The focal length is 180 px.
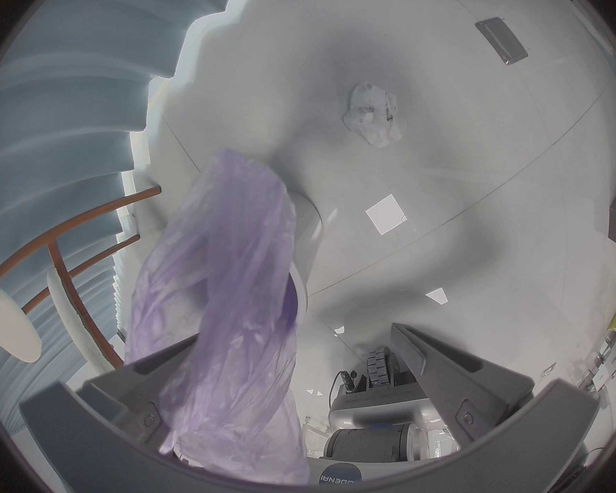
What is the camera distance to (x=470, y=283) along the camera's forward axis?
367 millimetres

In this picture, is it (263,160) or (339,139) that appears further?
(263,160)

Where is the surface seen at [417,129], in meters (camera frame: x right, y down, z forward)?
(0.211, -0.227, 0.277)

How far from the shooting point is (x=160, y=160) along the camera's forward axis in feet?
1.512

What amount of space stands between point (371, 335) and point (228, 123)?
72.0 centimetres

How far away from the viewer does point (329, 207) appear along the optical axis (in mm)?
391

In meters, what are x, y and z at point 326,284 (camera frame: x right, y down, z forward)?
(0.050, 0.103, 0.478)

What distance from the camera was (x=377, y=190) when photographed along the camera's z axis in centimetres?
34.9

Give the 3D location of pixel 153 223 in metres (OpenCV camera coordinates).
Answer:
(-0.623, -0.090, 0.586)

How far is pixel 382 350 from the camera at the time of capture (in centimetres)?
49.1

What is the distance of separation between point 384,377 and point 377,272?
310 millimetres

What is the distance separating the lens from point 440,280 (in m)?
0.388

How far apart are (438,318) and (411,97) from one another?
0.560 meters

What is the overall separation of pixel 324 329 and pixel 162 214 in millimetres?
707

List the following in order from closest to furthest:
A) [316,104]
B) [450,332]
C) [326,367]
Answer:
[316,104], [450,332], [326,367]

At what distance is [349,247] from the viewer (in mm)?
418

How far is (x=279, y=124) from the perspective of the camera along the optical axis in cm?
34.2

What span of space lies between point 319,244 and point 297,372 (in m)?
0.657

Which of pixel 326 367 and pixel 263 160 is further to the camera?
pixel 326 367

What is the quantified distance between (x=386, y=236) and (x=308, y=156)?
244 millimetres

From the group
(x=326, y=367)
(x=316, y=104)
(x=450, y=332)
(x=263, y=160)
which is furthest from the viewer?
(x=326, y=367)

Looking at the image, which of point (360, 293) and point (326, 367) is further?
point (326, 367)

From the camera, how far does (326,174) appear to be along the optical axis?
0.363m
